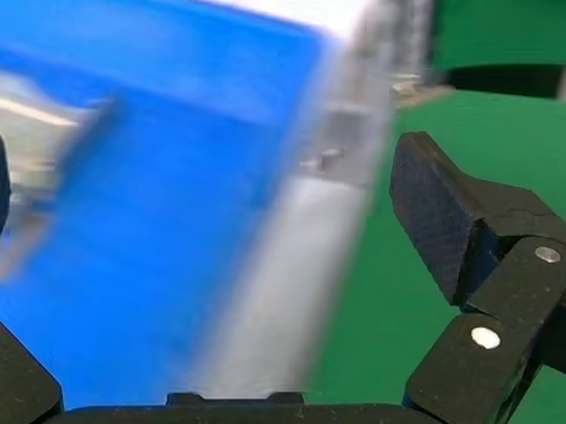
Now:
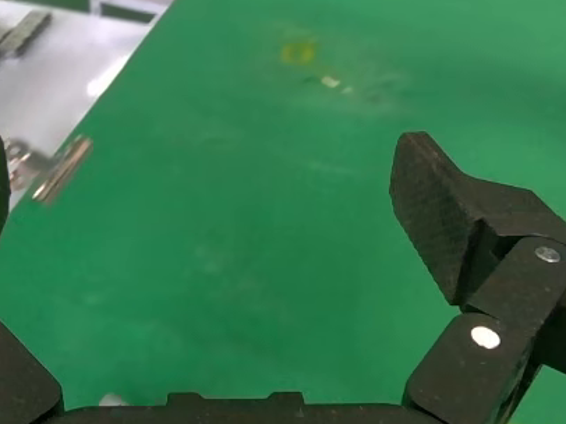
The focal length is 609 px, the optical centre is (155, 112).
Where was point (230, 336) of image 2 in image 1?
out of view
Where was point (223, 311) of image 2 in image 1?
out of view
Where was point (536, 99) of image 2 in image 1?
out of view
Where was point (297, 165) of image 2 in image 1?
out of view
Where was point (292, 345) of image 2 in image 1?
out of view
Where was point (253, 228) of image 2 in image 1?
out of view
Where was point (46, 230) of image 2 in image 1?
out of view
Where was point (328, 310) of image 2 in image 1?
out of view
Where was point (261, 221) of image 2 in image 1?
out of view
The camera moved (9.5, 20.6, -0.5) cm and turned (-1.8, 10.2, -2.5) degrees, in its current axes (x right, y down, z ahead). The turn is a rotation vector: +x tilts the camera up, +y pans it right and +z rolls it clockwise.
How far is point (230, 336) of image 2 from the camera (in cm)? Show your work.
Match in image 1: out of view, so can't triangulate
Estimated depth ≈ 37.0 cm
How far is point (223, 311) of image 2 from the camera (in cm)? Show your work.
Match in image 1: out of view, so can't triangulate
Estimated depth ≈ 38.5 cm
